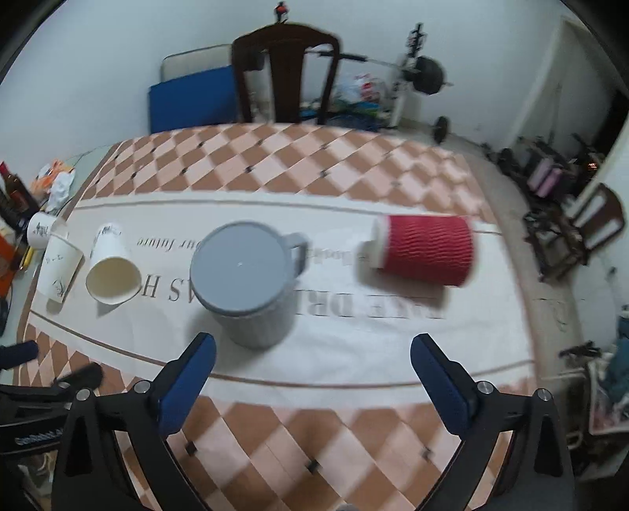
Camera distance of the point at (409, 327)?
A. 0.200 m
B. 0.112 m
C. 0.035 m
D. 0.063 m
A

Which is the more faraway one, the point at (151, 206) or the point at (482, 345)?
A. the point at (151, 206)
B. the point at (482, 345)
A

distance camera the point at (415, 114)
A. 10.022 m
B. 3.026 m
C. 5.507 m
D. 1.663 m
D

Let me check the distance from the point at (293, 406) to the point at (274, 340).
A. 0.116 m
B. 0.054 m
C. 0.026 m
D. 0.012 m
B

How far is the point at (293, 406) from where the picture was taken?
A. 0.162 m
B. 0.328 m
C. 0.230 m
A

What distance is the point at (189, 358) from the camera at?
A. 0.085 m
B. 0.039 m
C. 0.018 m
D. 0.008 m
A

